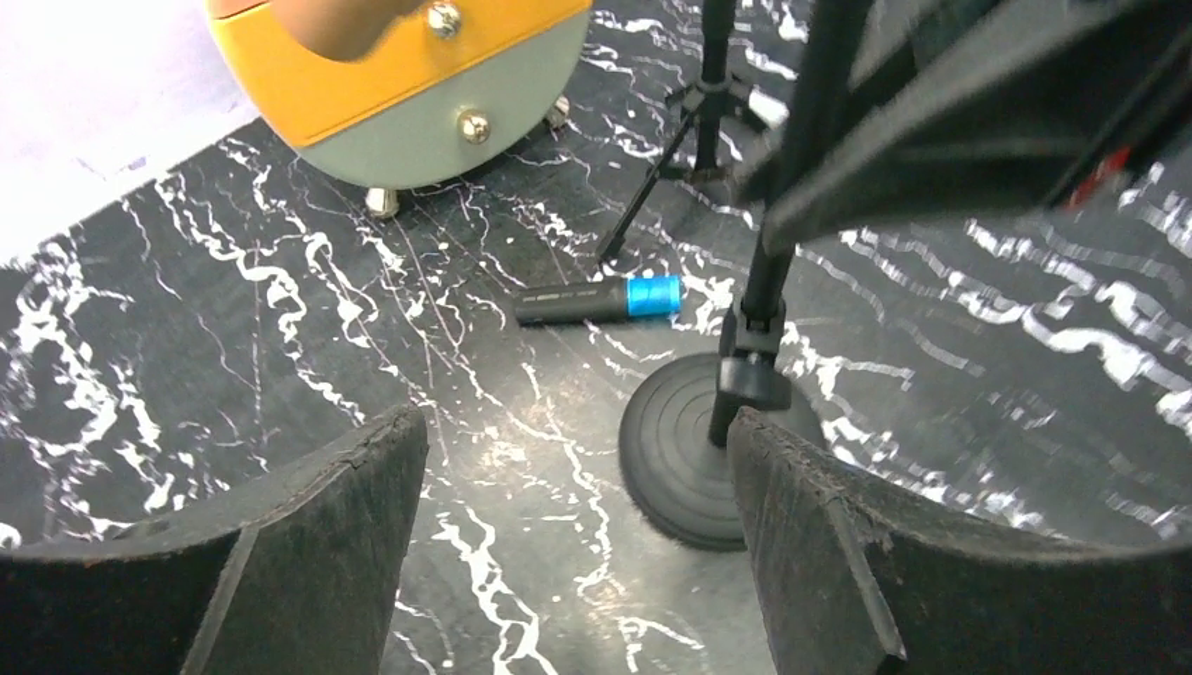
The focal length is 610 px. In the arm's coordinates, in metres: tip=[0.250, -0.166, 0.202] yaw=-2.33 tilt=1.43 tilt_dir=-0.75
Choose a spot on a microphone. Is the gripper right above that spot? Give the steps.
Microphone: at (606, 301)
Spot straight below the gripper: (619, 573)
Gap right in the picture ~ -0.001 m
Gap up in the picture ~ 0.160 m
Picture right, in the arm's axes = (cos(yaw), sin(yaw)) = (cos(-2.33), sin(-2.33)) = (-0.688, -0.725)
Picture up, in the arm's axes = (-sin(yaw), cos(yaw)) = (0.725, -0.688)
Move = gap right * picture right + gap up * picture up = -0.001 * (-0.688, -0.725) + 0.160 * (0.725, -0.688) = (0.117, -0.109) m
New position = tip + move = (0.250, -0.166) + (0.117, -0.109) = (0.367, -0.275) m
Distance to move = sqrt(0.117**2 + (-0.109)**2) = 0.160 m
Lined up (within 0.02 m)? 0.160 >= 0.02, so no
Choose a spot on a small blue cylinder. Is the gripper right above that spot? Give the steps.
Small blue cylinder: at (651, 294)
Spot straight below the gripper: (619, 573)
Gap right in the picture ~ 0.026 m
Gap up in the picture ~ 0.161 m
Picture right, in the arm's axes = (cos(yaw), sin(yaw)) = (cos(-2.33), sin(-2.33)) = (-0.688, -0.725)
Picture up, in the arm's axes = (-sin(yaw), cos(yaw)) = (0.725, -0.688)
Move = gap right * picture right + gap up * picture up = 0.026 * (-0.688, -0.725) + 0.161 * (0.725, -0.688) = (0.099, -0.130) m
New position = tip + move = (0.250, -0.166) + (0.099, -0.130) = (0.349, -0.296) m
Distance to move = sqrt(0.099**2 + (-0.130)**2) = 0.163 m
Lined up (within 0.02 m)? 0.163 >= 0.02, so no
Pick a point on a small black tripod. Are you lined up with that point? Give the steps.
Small black tripod: at (713, 99)
Spot straight below the gripper: (619, 573)
Gap right in the picture ~ 0.070 m
Gap up in the picture ~ 0.254 m
Picture right, in the arm's axes = (cos(yaw), sin(yaw)) = (cos(-2.33), sin(-2.33)) = (-0.688, -0.725)
Picture up, in the arm's axes = (-sin(yaw), cos(yaw)) = (0.725, -0.688)
Move = gap right * picture right + gap up * picture up = 0.070 * (-0.688, -0.725) + 0.254 * (0.725, -0.688) = (0.136, -0.226) m
New position = tip + move = (0.250, -0.166) + (0.136, -0.226) = (0.386, -0.392) m
Distance to move = sqrt(0.136**2 + (-0.226)**2) = 0.264 m
Lined up (within 0.02 m)? 0.264 >= 0.02, so no
